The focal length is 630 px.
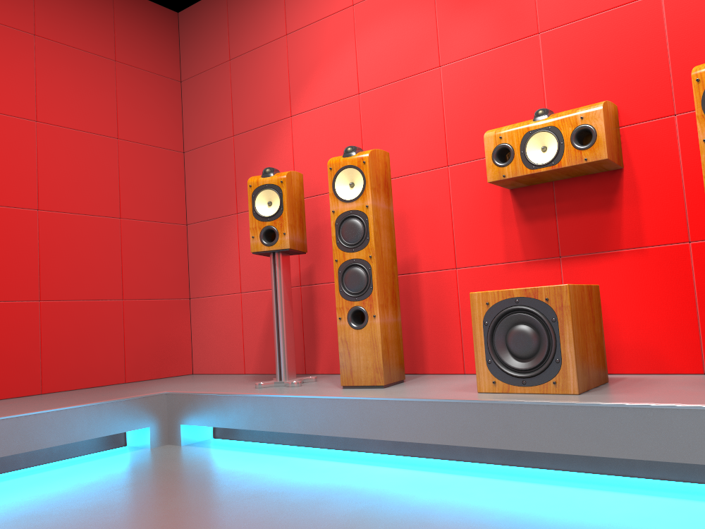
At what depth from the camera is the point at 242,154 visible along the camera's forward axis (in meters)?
3.92

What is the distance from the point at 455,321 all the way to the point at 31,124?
254 centimetres

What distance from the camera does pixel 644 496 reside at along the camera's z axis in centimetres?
173

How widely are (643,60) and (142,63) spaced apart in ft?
9.94

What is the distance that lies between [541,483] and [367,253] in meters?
1.14

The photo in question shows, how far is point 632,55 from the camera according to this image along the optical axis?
2530 mm

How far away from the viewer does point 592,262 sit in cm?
260

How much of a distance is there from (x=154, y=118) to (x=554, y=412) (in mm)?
3255

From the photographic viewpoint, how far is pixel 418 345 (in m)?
3.10

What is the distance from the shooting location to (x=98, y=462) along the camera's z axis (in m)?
2.70

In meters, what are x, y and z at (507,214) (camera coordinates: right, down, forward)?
(0.70, -0.23, 2.84)

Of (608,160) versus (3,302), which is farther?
(3,302)

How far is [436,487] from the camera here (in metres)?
1.96

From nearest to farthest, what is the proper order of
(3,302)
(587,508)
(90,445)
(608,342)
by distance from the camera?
(587,508)
(608,342)
(90,445)
(3,302)

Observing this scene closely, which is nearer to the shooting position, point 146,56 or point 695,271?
point 695,271

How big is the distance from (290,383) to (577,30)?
2.00m

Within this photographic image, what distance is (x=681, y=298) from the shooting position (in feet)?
7.86

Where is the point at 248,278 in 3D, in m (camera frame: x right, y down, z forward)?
(-0.64, 0.08, 3.85)

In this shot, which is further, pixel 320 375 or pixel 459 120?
pixel 320 375

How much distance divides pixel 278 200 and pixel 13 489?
5.23 ft

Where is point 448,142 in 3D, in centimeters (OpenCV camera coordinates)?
(46, -59, 303)

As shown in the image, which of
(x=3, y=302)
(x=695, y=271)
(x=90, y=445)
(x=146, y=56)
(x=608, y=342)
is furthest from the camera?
(x=146, y=56)

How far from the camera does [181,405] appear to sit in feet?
9.71
